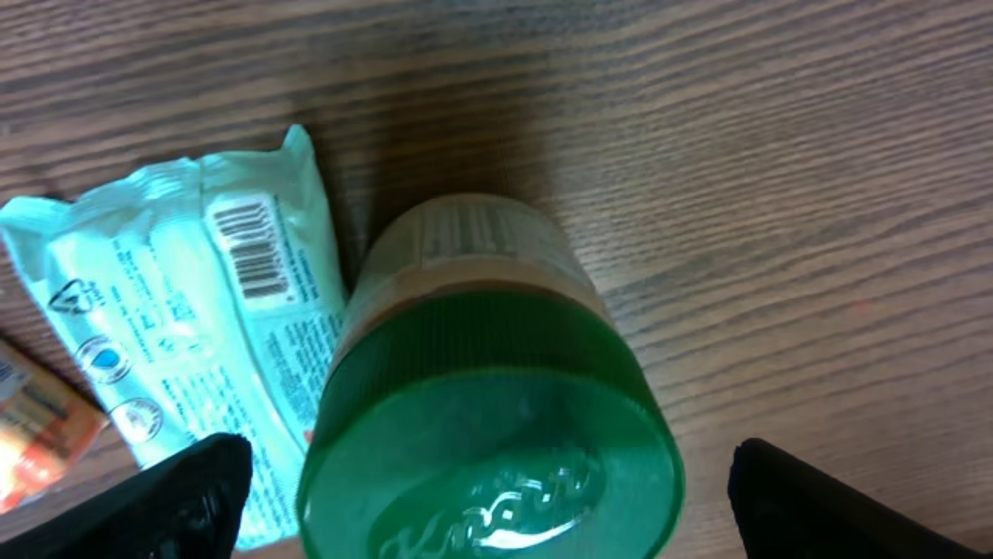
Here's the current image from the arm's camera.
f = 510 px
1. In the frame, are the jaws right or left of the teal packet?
Right.
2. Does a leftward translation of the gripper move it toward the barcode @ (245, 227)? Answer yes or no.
Yes.
